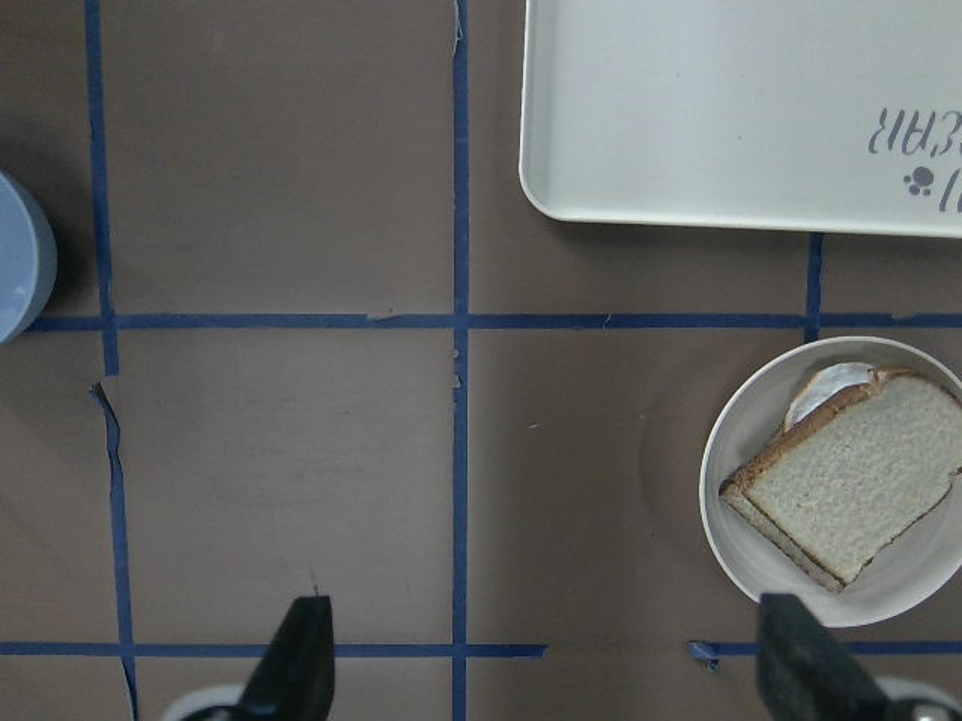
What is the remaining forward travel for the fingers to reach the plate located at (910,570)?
That'd be 31.9 cm.
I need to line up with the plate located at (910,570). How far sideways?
Looks like 28.4 cm right.
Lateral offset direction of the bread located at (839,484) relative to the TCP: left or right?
Hmm, right.
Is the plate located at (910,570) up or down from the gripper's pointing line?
To aim directly at the plate located at (910,570), the end effector must shift, in its own frame, down.
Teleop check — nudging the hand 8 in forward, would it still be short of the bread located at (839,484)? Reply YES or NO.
YES.
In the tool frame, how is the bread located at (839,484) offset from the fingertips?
Go 21.6 cm right, 5.4 cm down and 29.0 cm forward.
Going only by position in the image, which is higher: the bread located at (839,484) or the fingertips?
The bread located at (839,484) is higher in the image.
